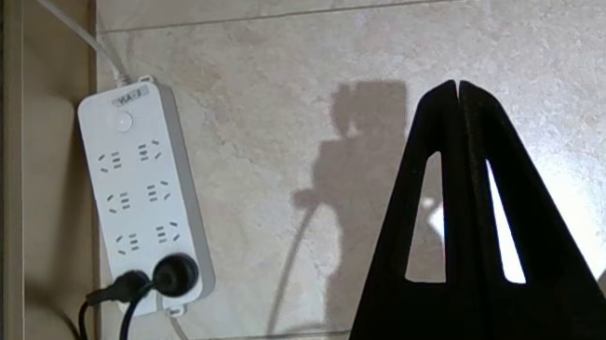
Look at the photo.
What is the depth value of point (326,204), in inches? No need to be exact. It's 24 inches away.
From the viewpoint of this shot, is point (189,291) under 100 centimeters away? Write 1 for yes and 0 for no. 1
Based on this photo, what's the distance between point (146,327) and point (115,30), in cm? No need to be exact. Straight line: 31 centimeters.
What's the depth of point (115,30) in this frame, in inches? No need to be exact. Somewhere near 26 inches.
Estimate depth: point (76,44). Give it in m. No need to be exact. It's about 0.65 meters away.
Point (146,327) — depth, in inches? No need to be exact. About 26 inches from the camera.
